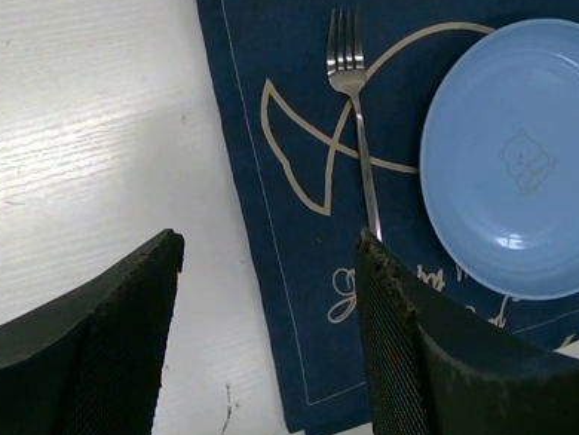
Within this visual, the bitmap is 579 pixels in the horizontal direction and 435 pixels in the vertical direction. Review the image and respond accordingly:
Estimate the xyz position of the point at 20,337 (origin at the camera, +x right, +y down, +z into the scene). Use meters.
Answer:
(-0.038, 0.017, 0.083)

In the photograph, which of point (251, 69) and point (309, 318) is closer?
point (251, 69)

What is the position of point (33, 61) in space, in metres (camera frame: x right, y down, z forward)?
(-0.156, -0.095, 0.347)

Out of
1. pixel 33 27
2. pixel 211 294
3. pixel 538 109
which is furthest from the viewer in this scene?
pixel 538 109

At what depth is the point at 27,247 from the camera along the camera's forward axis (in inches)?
14.20

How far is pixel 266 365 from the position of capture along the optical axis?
40.8 centimetres

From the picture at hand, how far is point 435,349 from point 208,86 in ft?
1.054

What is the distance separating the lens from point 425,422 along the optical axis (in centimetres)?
7.1

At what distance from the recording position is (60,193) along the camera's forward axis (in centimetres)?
36.1

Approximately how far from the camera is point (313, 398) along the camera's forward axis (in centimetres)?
41.8

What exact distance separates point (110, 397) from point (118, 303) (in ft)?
0.048

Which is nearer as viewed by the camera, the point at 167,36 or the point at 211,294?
the point at 167,36

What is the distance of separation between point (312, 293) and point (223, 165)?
0.107m

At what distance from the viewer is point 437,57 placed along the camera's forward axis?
0.406 metres

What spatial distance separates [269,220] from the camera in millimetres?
393

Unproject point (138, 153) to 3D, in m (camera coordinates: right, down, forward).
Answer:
(-0.096, -0.041, 0.369)

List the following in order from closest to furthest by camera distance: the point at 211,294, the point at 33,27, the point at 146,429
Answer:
the point at 146,429, the point at 33,27, the point at 211,294

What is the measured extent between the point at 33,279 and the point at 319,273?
185 millimetres

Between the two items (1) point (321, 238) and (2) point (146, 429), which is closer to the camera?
(2) point (146, 429)

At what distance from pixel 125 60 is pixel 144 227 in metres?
0.107

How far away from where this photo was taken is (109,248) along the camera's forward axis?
1.222 feet

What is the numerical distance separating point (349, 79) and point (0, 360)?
0.347 metres

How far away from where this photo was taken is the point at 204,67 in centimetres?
37.1
